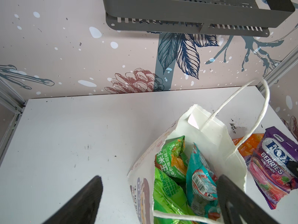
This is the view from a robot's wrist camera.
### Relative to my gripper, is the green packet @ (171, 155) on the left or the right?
Should be right.

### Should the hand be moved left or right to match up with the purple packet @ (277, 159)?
Hmm, right.

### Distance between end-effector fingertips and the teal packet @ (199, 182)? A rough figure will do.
Estimated at 0.20 meters.

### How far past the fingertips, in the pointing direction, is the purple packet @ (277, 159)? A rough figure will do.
Approx. 0.15 meters.

